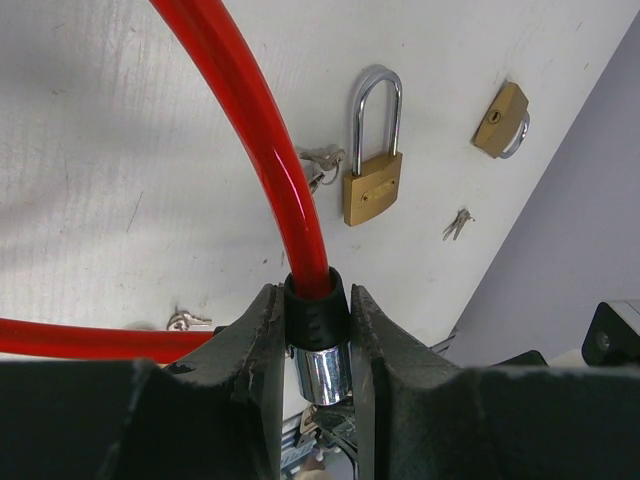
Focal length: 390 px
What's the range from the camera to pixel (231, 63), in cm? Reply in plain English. In camera coordinates, pixel (231, 63) has a depth of 8.8 centimeters.
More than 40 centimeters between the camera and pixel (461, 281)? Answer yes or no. yes
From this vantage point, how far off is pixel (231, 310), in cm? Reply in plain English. Pixel (231, 310) lies at roughly 29.4 centimeters from the camera.
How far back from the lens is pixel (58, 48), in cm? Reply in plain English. Seen from the camera, pixel (58, 48) lies at a depth of 14.8 centimeters.
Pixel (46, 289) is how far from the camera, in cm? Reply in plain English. From the viewpoint of this photo, pixel (46, 289) is 19.4 centimeters away.
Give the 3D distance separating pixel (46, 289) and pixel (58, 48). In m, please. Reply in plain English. The distance separating pixel (46, 289) and pixel (58, 48) is roughly 0.114 meters.
